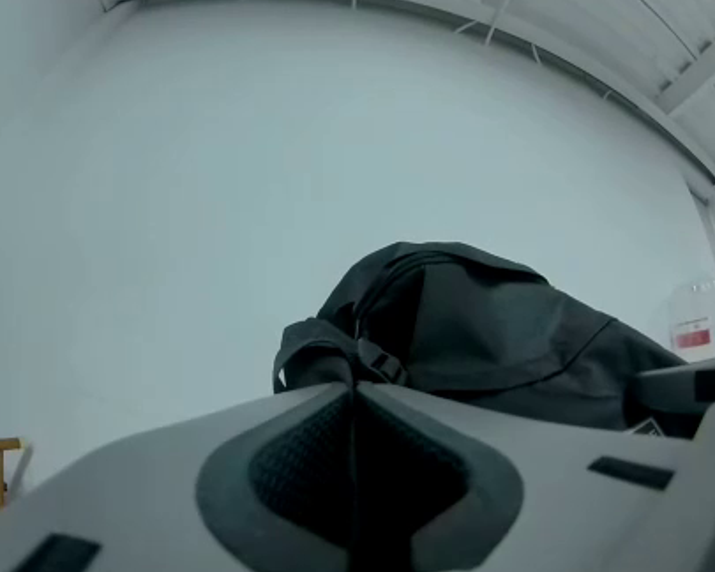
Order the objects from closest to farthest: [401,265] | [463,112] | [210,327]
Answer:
[401,265]
[210,327]
[463,112]

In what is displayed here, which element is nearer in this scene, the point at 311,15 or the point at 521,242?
the point at 521,242

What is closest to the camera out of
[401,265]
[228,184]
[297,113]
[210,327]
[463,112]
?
[401,265]

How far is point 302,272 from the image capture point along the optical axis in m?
0.57

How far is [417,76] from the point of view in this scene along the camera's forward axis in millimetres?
819

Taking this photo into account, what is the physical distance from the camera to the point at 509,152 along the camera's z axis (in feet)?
2.59

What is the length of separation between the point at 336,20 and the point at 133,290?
1.34m

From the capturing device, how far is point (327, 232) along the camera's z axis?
1.971 feet

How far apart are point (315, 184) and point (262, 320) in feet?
1.16

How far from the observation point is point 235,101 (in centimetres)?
65.4

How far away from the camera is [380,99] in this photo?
2.453ft

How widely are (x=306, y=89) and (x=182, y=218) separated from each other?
0.56 metres

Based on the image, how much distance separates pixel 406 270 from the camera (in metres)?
0.20

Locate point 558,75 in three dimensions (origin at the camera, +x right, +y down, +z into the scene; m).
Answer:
(1.271, -1.251, 1.119)

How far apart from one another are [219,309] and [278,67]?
0.83 m

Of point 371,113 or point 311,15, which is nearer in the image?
point 371,113

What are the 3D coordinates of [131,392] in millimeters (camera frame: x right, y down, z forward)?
(-465, 238, 439)

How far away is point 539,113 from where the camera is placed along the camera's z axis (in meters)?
0.91

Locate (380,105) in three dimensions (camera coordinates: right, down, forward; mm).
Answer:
(80, -580, 740)

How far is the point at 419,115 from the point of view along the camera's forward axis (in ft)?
2.48

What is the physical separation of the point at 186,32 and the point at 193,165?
2.710 feet

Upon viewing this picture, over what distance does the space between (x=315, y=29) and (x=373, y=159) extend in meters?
0.78

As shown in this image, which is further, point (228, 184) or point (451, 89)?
point (451, 89)
